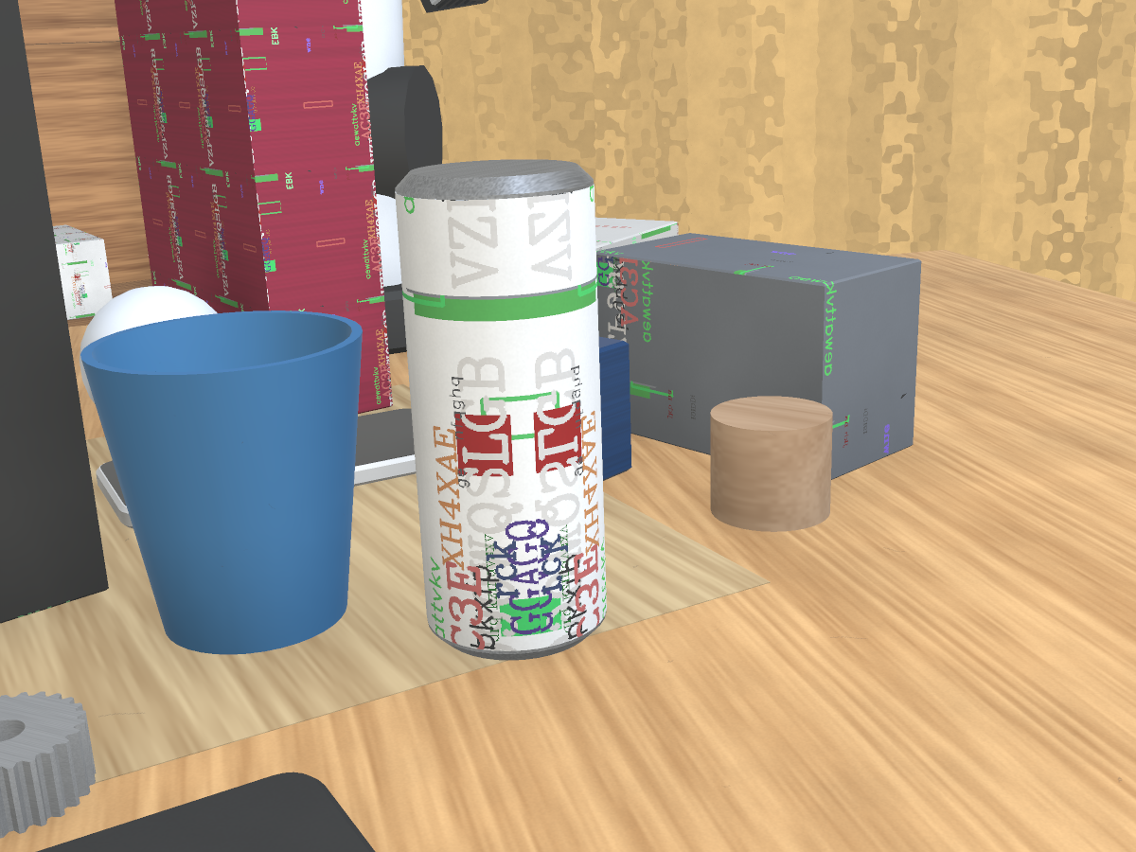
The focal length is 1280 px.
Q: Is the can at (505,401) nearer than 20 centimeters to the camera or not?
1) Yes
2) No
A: 2
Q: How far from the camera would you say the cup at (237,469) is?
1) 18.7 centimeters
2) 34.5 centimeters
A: 2
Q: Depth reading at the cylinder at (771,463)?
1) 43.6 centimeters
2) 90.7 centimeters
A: 1
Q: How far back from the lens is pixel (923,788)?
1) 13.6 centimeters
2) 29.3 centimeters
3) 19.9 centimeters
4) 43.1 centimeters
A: 2
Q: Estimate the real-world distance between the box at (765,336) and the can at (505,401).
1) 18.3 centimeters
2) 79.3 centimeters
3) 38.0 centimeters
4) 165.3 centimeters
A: 1
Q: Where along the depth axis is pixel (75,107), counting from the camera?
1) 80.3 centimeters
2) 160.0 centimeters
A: 2
